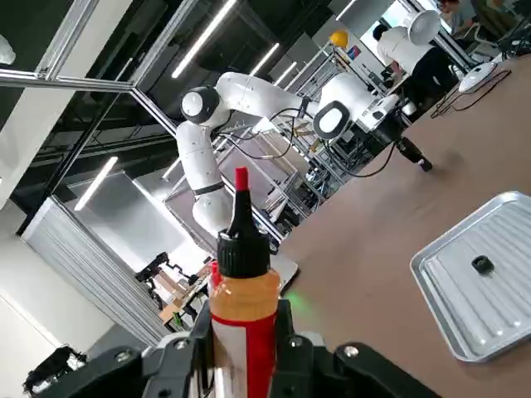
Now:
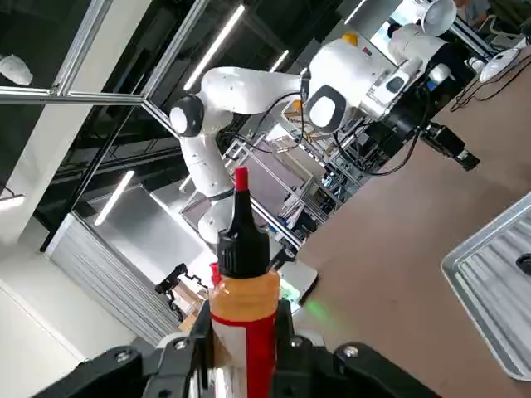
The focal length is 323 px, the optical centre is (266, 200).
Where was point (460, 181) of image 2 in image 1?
[433, 186]
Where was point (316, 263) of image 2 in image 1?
[297, 256]
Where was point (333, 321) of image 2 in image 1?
[310, 311]
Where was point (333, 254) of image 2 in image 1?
[314, 248]
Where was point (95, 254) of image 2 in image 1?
[75, 240]
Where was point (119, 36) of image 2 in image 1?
[108, 19]
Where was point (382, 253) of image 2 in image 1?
[359, 249]
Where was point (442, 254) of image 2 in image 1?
[412, 253]
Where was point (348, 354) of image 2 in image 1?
on the gripper
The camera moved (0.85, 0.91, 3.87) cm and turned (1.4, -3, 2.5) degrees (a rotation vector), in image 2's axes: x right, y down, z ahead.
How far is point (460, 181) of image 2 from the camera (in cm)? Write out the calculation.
In image 1: (433, 186)
Lens distortion: small
Corrected for the turn = (433, 186) rotated by (-1.4, 3, -2.5) degrees = (454, 186)
Shift in x = 454 - 460 = -6 px, too small to triangulate
Depth by eye ≈ 70.2 cm
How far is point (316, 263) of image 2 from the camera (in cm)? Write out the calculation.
In image 1: (297, 256)
Lens distortion: small
Corrected for the turn = (297, 256) rotated by (-1.4, 3, -2.5) degrees = (317, 263)
Shift in x = 317 - 316 = 1 px, too small to triangulate
Depth by eye ≈ 115.9 cm
